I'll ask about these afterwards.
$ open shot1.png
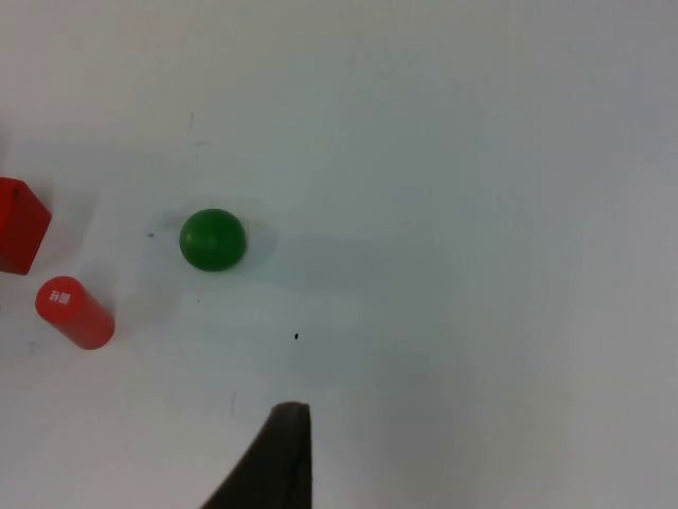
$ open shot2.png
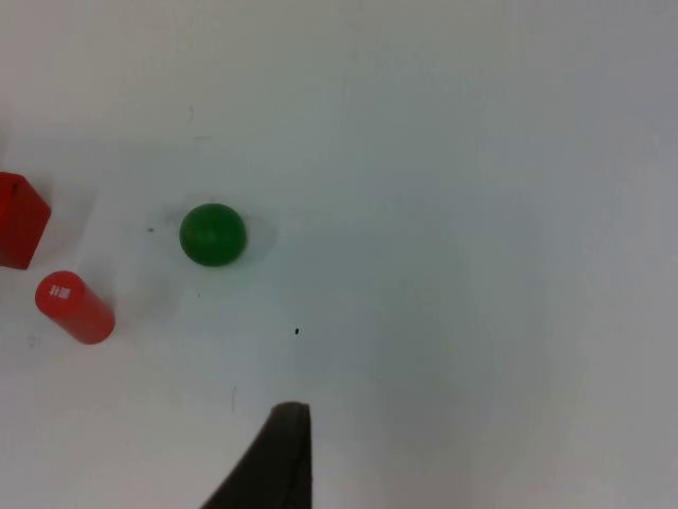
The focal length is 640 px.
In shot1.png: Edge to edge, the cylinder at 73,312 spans 1.1 inches.
